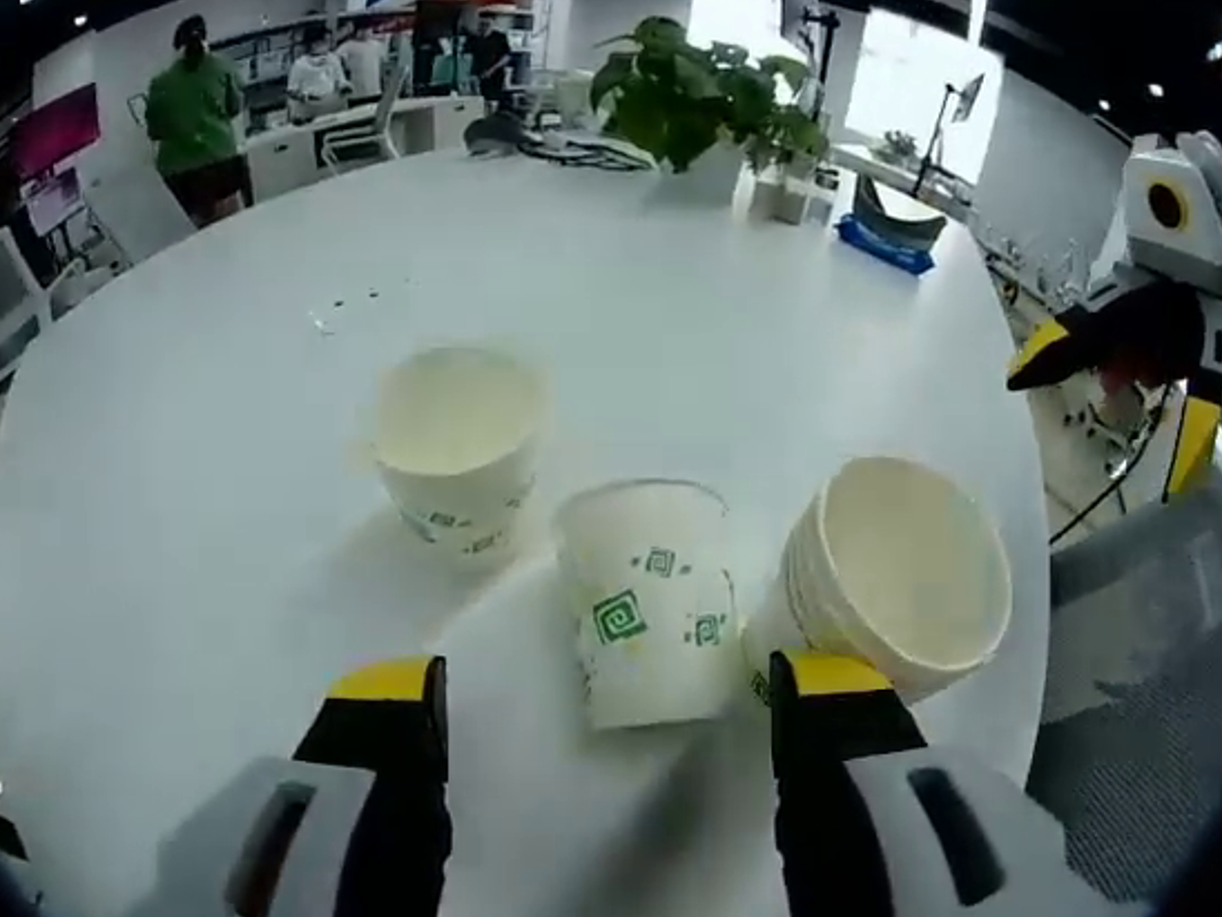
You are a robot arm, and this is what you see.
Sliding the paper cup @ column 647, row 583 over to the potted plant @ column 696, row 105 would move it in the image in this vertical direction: up.
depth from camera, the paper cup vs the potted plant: closer
